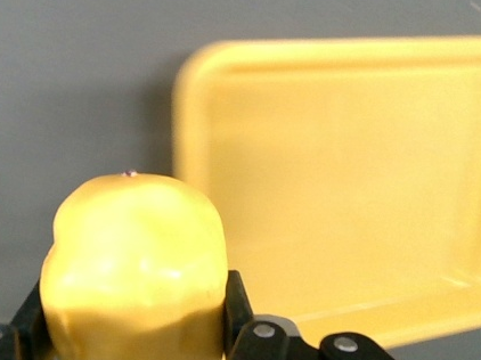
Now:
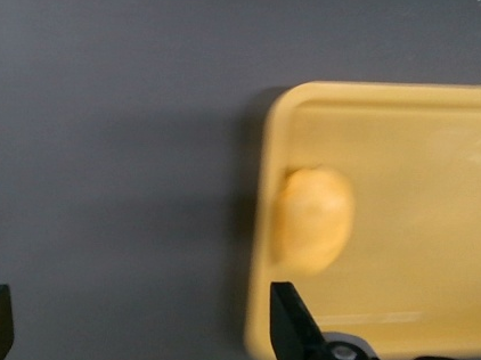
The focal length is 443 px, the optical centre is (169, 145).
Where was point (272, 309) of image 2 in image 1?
on the gripper
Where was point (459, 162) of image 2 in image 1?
[401, 126]
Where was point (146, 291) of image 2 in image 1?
hidden
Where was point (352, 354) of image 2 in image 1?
on the gripper
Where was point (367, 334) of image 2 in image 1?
[310, 326]
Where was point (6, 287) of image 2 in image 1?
on the gripper
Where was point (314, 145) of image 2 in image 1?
[238, 118]
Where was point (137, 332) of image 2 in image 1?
out of view
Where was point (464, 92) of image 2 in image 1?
[406, 45]
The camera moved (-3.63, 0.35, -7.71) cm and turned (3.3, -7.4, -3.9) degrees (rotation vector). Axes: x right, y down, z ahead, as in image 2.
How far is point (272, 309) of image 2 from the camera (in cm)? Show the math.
Match in image 1: it moves with the camera, so can't triangulate
Depth ≈ 14.6 cm
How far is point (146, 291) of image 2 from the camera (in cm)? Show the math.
Match in image 1: hidden, so can't triangulate
Depth ≈ 41.6 cm
